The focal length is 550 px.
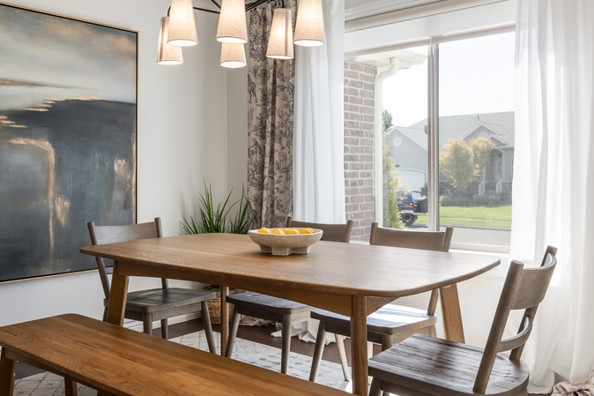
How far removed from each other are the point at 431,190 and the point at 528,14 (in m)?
1.28

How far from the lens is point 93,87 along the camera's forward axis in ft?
12.4

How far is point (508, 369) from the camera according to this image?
189 centimetres

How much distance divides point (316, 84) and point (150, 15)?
1411 millimetres

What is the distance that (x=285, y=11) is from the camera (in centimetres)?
236

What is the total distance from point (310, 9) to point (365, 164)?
6.76 feet

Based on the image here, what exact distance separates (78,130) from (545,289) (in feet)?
10.1

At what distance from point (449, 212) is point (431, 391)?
2074mm

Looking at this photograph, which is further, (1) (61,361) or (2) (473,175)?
(2) (473,175)

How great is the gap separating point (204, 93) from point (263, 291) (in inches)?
118

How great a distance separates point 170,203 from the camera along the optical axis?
4.33 m

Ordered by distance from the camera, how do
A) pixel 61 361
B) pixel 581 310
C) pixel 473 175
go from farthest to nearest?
pixel 473 175
pixel 581 310
pixel 61 361

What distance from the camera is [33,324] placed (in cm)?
249

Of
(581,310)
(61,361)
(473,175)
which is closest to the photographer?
(61,361)

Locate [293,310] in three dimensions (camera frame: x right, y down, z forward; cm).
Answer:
(-2, 55, 274)

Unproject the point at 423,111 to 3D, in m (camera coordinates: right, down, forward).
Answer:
(0.88, -0.60, 3.82)

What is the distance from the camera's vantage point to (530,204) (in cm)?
299

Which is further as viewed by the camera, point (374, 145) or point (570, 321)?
point (374, 145)

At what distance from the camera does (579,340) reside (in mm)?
2804

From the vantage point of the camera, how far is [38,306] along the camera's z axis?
3570mm

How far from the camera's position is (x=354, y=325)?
1.74 metres

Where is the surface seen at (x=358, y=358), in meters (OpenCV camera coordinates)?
(0.19, 0.51, 1.77)
